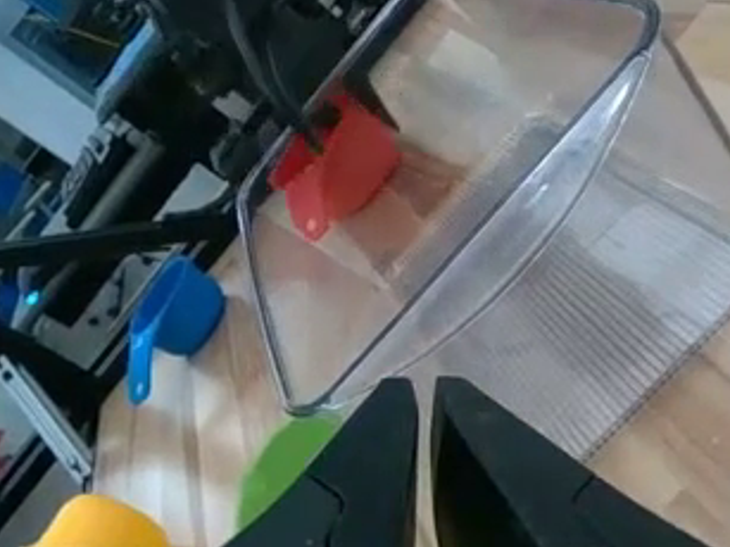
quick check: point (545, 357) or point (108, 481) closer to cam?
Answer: point (545, 357)
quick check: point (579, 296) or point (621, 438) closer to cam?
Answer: point (621, 438)
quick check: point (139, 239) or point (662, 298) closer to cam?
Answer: point (662, 298)
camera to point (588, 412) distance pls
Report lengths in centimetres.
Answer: 28.0 centimetres
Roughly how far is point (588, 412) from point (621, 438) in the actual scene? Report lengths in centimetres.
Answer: 2.0 centimetres
